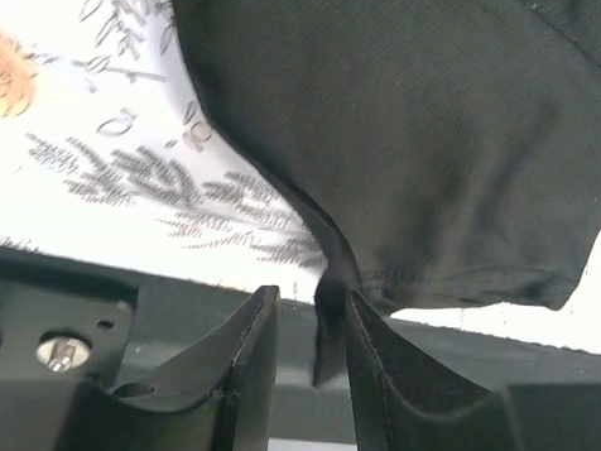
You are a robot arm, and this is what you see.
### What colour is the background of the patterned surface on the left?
White

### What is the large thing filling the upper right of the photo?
A piece of dark fabric

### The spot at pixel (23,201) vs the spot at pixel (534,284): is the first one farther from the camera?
no

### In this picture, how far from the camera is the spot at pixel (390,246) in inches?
7.0 inches

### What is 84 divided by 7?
12

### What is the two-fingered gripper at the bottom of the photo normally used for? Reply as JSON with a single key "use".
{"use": "grasping and holding objects"}

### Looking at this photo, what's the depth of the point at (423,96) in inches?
5.5 inches

